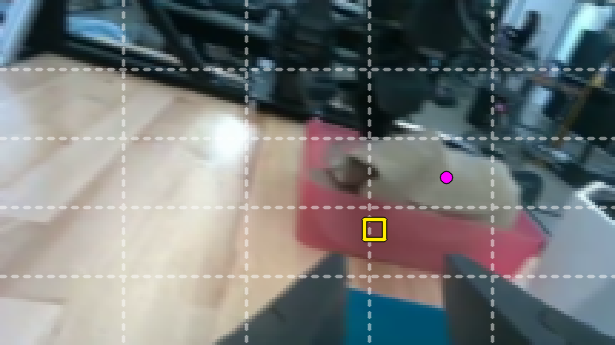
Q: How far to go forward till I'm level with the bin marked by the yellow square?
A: 27.8 cm.
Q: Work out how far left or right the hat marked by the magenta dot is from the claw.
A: Right 7.9 cm.
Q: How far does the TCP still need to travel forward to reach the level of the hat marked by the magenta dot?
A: 31.9 cm.
